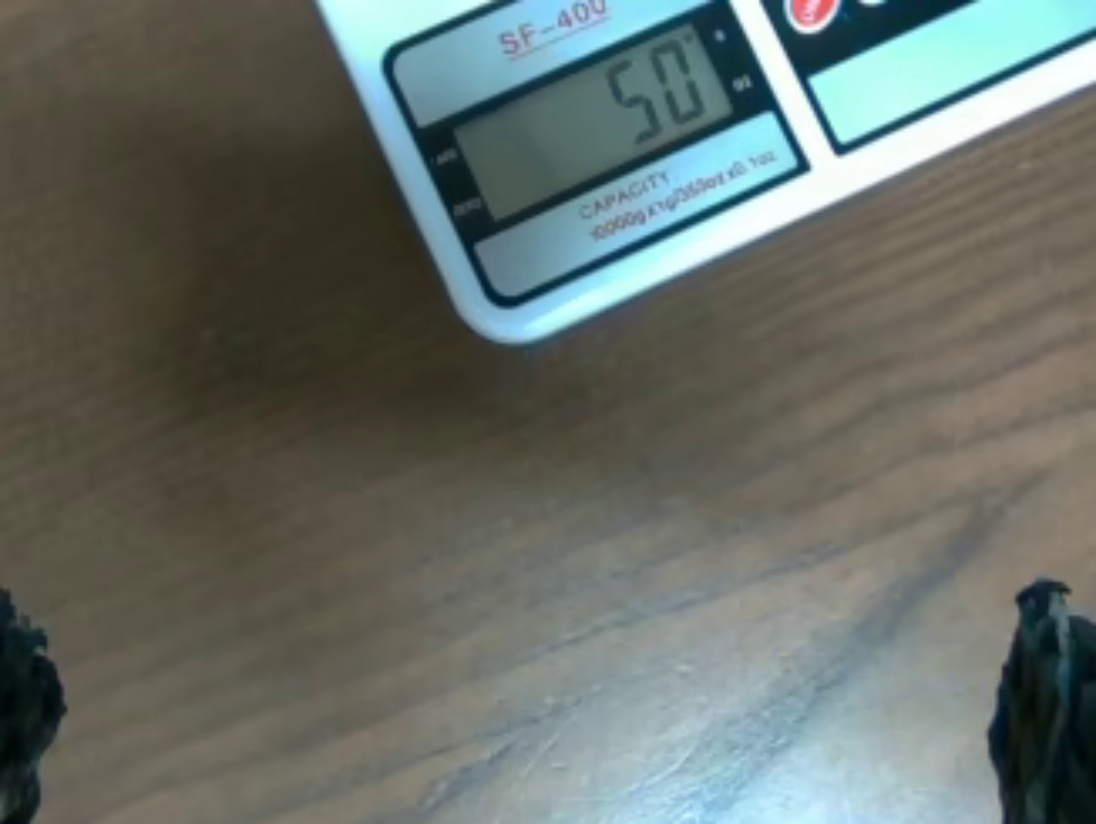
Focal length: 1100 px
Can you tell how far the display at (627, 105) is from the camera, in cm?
21.2 centimeters
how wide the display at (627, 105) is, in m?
0.020 meters
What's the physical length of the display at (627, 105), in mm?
51 millimeters
